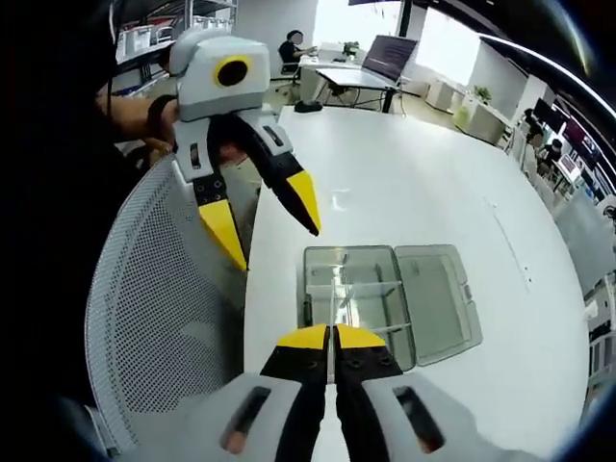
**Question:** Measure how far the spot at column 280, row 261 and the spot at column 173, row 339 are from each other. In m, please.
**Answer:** ~0.185 m

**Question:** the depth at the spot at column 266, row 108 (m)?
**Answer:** ~0.159 m

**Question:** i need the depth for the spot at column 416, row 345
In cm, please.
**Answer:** ~19.8 cm

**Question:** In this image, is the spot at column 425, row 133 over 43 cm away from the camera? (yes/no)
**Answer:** yes

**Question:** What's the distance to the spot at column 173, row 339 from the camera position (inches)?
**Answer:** ~6.3 in

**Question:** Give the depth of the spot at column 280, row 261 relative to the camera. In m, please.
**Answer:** ~0.290 m

